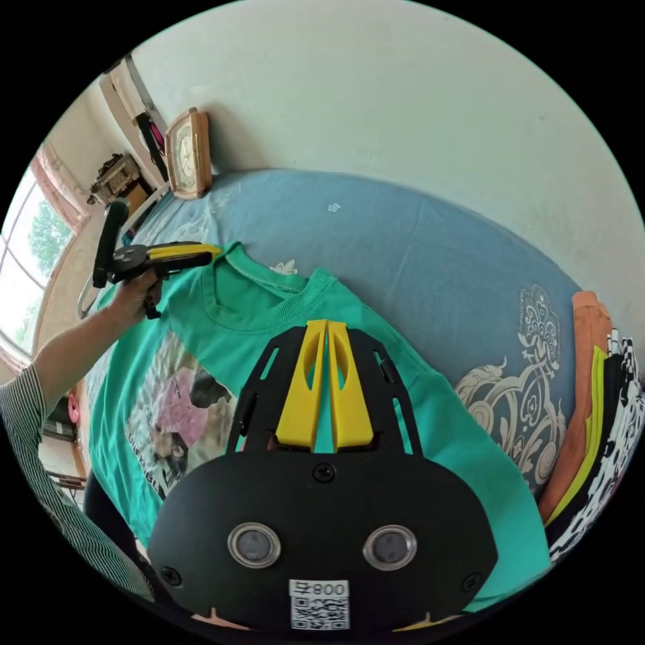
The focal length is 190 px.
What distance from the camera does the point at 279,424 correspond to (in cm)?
6.2

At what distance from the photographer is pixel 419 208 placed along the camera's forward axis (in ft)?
0.85

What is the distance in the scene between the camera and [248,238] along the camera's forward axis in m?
0.31

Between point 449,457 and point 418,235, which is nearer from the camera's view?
point 449,457

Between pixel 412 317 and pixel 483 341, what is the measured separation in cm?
9.5

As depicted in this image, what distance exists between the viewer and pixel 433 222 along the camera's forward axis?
9.65 inches

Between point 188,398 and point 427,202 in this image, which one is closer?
point 188,398

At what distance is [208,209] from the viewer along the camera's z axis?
41.6 cm

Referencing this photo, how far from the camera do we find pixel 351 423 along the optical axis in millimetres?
63

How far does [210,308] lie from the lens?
0.26 meters

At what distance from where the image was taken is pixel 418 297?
208mm

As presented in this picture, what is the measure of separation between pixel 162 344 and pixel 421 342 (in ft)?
1.30

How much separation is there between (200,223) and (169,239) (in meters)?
0.14

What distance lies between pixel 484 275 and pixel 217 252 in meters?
0.41

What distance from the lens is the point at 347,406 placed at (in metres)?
0.07

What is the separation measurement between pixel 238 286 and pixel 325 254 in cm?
13.9

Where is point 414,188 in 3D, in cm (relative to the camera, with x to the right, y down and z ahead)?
(17.7, -27.5, 28.8)

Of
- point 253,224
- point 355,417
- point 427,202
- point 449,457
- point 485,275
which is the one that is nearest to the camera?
point 355,417

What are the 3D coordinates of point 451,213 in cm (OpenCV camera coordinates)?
(21.8, -19.6, 24.7)

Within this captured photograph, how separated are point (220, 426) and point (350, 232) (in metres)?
0.32

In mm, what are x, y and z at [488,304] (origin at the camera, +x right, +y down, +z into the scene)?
(210, -29, 187)

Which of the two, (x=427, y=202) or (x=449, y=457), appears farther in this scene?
(x=427, y=202)

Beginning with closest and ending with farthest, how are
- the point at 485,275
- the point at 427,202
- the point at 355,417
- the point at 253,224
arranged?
the point at 355,417, the point at 485,275, the point at 427,202, the point at 253,224
